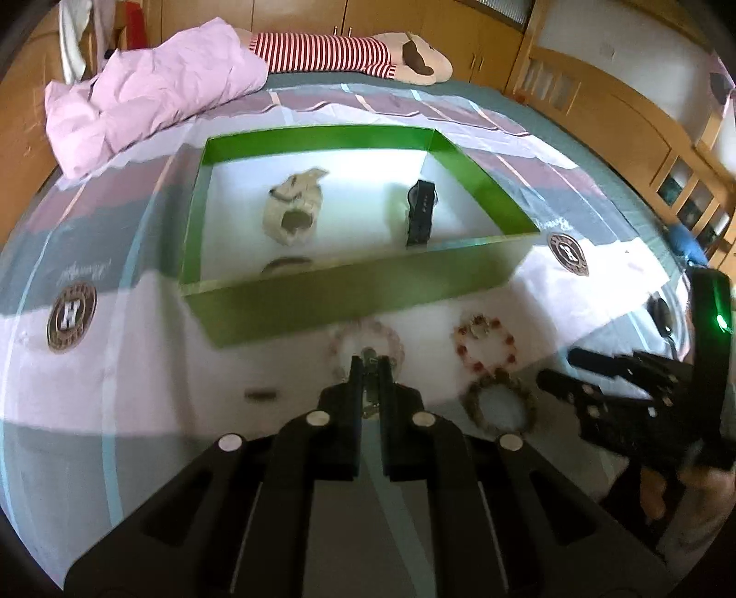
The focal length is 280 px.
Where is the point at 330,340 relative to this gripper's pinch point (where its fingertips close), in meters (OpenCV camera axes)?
(-0.028, 0.001, 0.072)

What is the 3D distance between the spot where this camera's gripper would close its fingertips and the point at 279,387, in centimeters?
8.0

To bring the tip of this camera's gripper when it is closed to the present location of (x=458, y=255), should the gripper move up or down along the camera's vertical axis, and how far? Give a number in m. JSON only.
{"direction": "up", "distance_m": 0.060}

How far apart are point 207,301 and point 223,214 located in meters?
0.162

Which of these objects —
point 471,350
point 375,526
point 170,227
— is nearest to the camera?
point 375,526

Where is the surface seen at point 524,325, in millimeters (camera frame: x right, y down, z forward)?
(150, 33, 240)

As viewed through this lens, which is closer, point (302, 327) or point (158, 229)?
point (302, 327)

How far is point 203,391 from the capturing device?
0.529ft

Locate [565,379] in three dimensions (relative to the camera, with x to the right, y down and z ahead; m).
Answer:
(0.137, 0.061, 0.155)

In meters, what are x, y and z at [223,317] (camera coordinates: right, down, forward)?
(-0.087, 0.016, 0.154)

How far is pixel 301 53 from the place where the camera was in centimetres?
68.9

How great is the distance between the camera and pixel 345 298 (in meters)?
0.184

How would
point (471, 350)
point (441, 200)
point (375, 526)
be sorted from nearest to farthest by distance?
point (375, 526)
point (471, 350)
point (441, 200)

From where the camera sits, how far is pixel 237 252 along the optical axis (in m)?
0.234

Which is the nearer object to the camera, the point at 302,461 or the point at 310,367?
the point at 302,461

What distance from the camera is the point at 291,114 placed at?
447 mm

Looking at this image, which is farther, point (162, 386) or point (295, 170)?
point (295, 170)

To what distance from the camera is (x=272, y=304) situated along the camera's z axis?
6.34 inches

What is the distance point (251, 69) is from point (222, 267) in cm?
58.6

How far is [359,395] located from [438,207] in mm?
282

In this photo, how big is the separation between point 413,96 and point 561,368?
730mm

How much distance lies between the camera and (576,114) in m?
0.930

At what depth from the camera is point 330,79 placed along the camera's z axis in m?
0.687

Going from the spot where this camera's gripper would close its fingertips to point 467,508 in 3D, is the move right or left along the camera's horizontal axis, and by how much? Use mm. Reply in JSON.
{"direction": "right", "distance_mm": 22}

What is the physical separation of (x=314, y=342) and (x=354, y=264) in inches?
2.92

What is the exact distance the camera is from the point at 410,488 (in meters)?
0.148

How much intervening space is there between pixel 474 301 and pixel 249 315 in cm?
19.1
